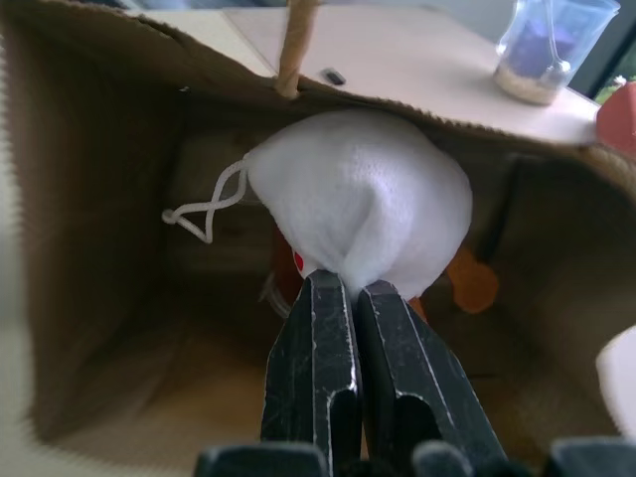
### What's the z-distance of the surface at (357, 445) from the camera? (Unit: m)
0.060 meters

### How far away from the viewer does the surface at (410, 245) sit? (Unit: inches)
3.7 inches

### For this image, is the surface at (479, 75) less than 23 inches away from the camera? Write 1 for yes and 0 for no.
1

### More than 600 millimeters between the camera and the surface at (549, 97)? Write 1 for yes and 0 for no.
0

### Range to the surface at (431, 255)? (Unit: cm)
10.2 centimeters

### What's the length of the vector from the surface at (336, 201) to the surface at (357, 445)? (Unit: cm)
5.1 centimeters

